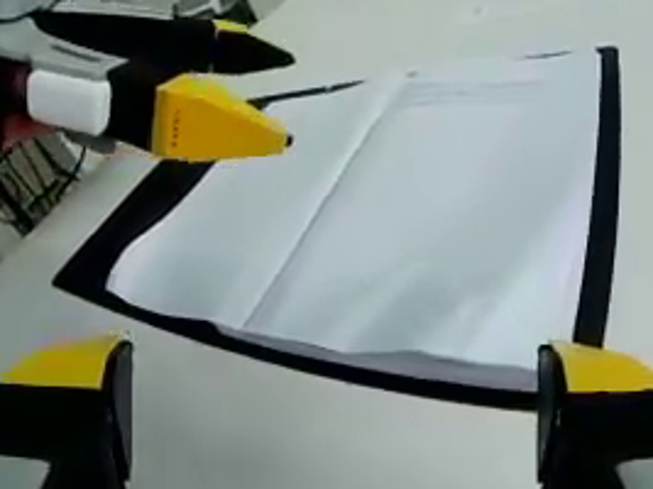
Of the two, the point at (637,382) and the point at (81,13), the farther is the point at (81,13).
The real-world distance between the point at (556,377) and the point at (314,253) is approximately 264 millimetres.
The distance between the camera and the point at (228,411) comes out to 284 millimetres.
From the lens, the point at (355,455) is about 234 millimetres away.
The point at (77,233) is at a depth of 544 millimetres.
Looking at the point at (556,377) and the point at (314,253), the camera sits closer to the point at (556,377).
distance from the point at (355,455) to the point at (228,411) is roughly 85 millimetres
